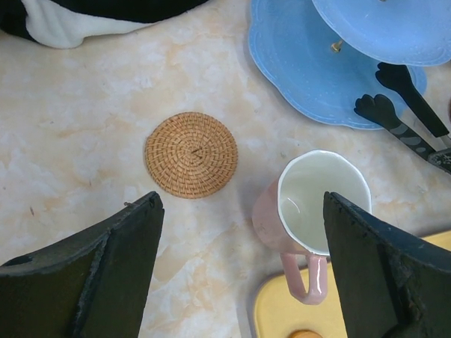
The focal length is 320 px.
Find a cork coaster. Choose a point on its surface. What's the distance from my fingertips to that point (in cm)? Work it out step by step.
Where the fingertips would meet: at (242, 200), depth ≈ 14.9 cm
Cork coaster: at (189, 145), depth ≈ 35.3 cm
Forward = object depth − fingertip depth = 35.3 − 14.9 = 20.4 cm
Right of the fingertips ≈ -5.8 cm
Down from the fingertips ≈ -3.4 cm
Distance = √(forward² + right² + down²) = √(20.4² + (-5.8)² + (-3.4)²) = 21.5 cm
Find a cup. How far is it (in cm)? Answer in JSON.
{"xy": [319, 173], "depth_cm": 29.0}
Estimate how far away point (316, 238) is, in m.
0.33
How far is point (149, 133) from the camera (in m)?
0.35
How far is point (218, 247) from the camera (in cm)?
33.2
